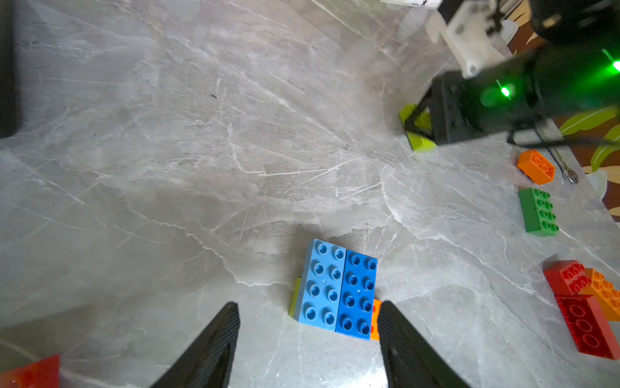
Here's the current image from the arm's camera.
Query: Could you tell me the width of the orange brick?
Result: 4.1 centimeters
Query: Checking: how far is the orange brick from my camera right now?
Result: 35.0 centimeters
